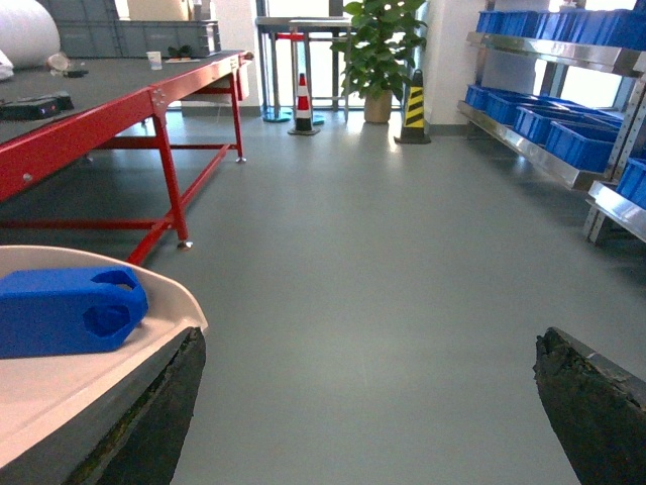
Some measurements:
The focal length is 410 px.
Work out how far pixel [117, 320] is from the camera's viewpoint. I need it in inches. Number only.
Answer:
10.4
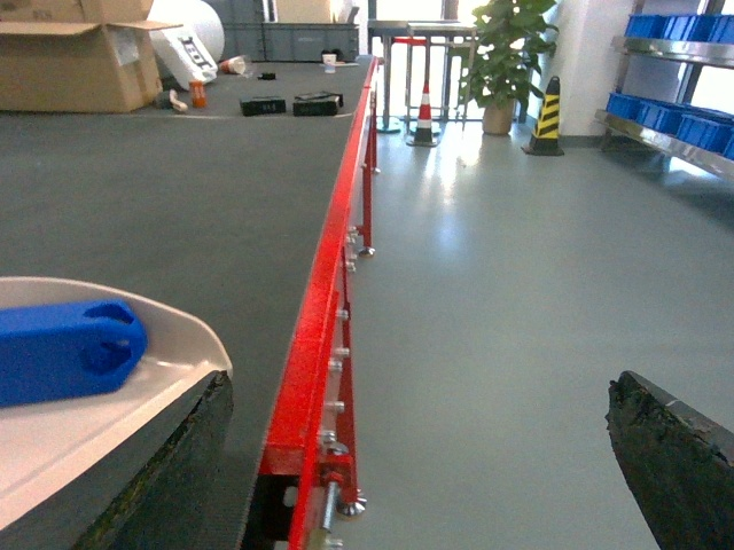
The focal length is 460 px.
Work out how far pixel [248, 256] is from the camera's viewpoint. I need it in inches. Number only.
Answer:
24.9
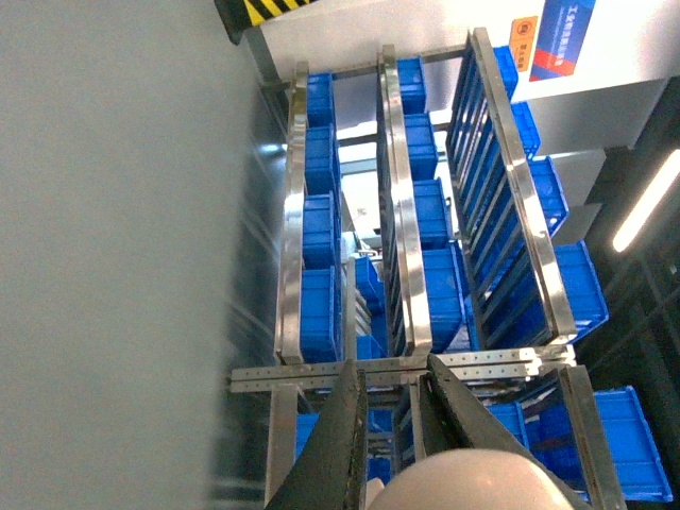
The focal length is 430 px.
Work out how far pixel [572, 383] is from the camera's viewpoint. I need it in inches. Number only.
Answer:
60.6
